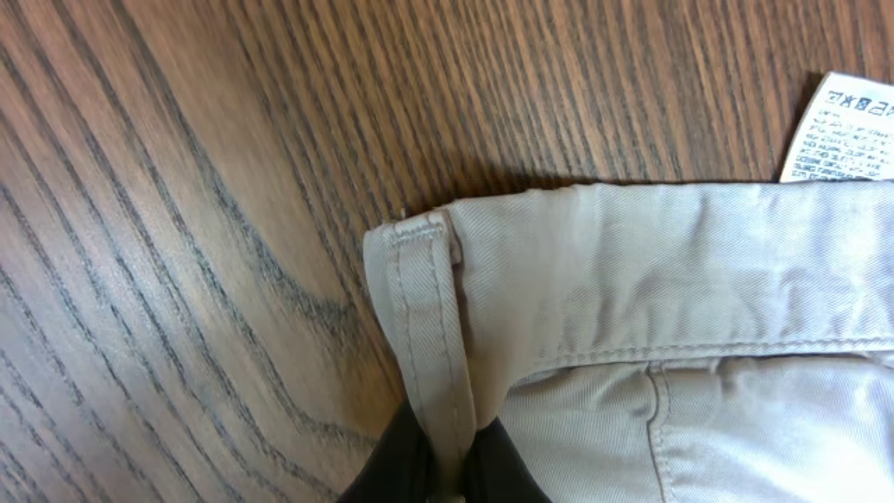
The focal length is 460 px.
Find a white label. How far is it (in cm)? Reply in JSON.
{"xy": [845, 126], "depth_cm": 10.8}
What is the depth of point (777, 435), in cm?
12.5
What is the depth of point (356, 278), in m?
0.101
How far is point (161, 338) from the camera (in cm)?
9.9
